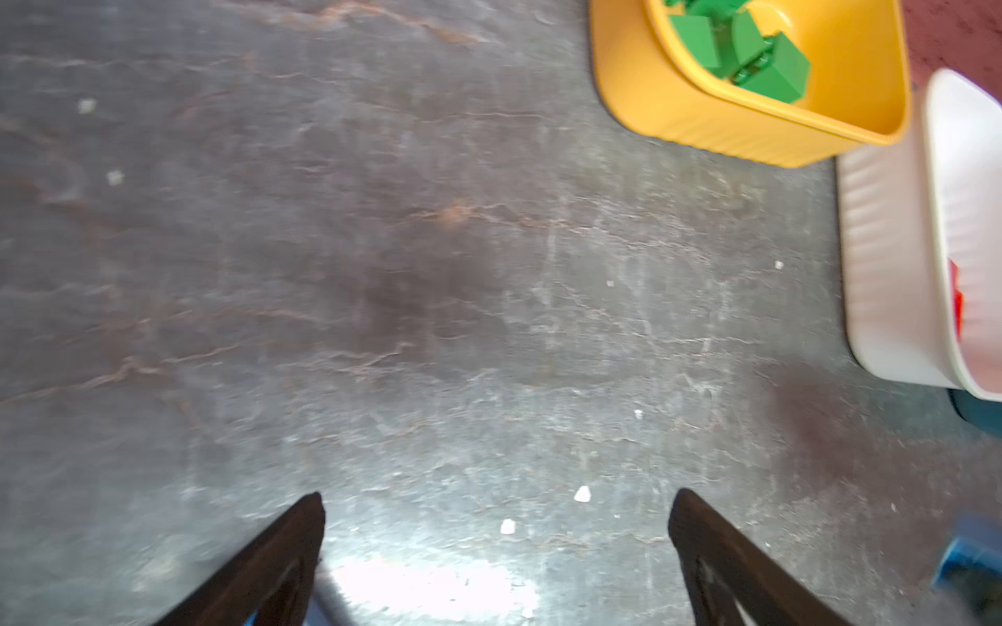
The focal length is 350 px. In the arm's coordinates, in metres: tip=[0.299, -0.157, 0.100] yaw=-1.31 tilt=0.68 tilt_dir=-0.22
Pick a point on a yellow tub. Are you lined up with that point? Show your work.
Yellow tub: pixel (669, 100)
Going straight down, the gripper lands at: (430, 441)
Error right in the picture ≈ 0.127 m
Error up in the picture ≈ 0.176 m
Picture right, in the arm's axes = (cos(yaw), sin(yaw)) = (cos(-1.31), sin(-1.31)) = (0.258, -0.966)
Picture up, in the arm's axes = (-sin(yaw), cos(yaw)) = (0.966, 0.258)
Move = error right * picture right + error up * picture up = 0.127 * (0.258, -0.966) + 0.176 * (0.966, 0.258) = (0.203, -0.077) m
New position = tip + move = (0.299, -0.157) + (0.203, -0.077) = (0.502, -0.234) m
Length of the move = sqrt(0.203^2 + (-0.077)^2) = 0.217 m
Lined up (within 0.02 m)? 0.217 >= 0.02, so no
